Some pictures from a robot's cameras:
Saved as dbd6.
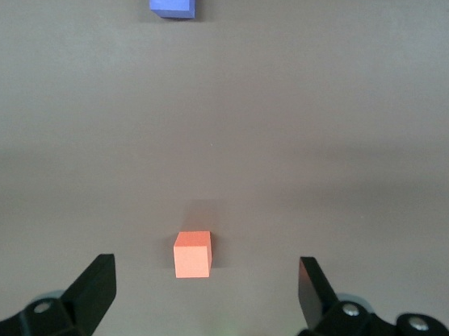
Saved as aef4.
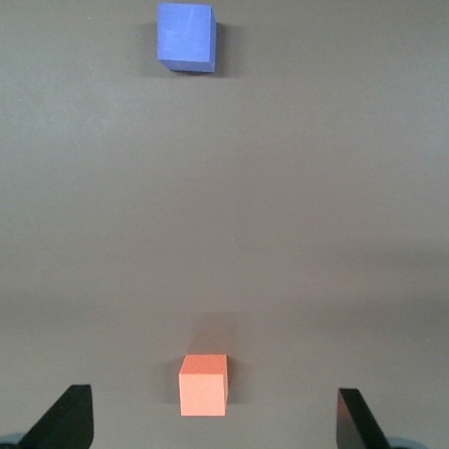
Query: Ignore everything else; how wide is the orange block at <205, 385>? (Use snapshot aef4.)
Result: 0.065 m
